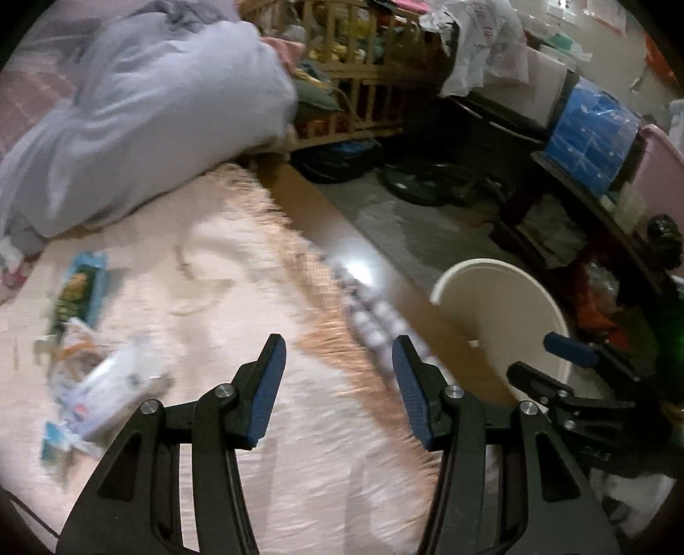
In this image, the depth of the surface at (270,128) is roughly 0.298 m.
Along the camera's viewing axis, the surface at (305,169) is 1.079 m out.
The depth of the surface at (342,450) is 0.154 m.
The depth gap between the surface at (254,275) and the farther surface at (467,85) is 0.430 m.
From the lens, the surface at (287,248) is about 0.245 m away.
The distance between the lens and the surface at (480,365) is 0.205 m.
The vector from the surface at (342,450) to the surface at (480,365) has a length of 0.141 m.
